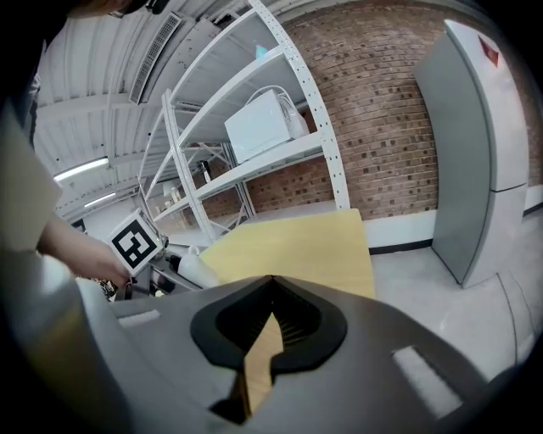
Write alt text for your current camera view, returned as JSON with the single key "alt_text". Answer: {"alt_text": "Fisheye view past a dark gripper toward a yellow surface, with white metal shelving, a brick wall and a tall grey cabinet-like appliance behind it."}
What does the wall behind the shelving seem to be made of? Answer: Brick
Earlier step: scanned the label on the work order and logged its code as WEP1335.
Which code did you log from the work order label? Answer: WEP1335
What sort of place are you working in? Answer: An indoor workshop or lab-like room
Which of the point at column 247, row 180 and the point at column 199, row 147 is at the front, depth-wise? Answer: the point at column 199, row 147
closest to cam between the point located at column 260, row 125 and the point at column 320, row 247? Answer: the point at column 320, row 247
